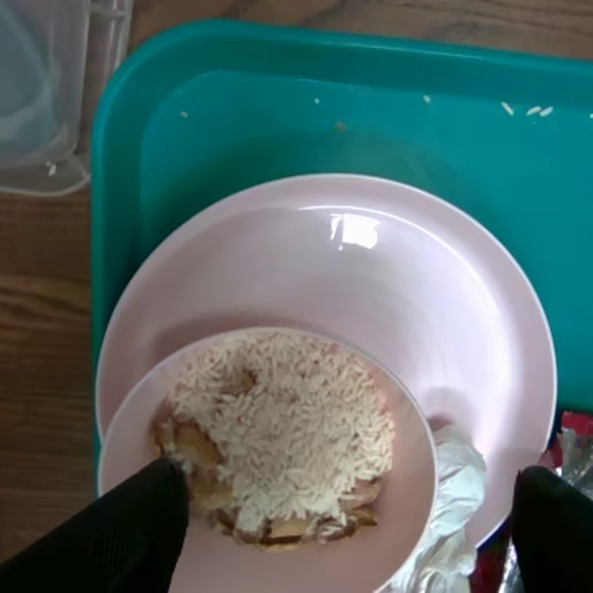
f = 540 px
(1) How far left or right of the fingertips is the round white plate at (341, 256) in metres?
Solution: Left by 0.004 meters.
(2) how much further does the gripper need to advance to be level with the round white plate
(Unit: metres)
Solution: 0.135 meters.
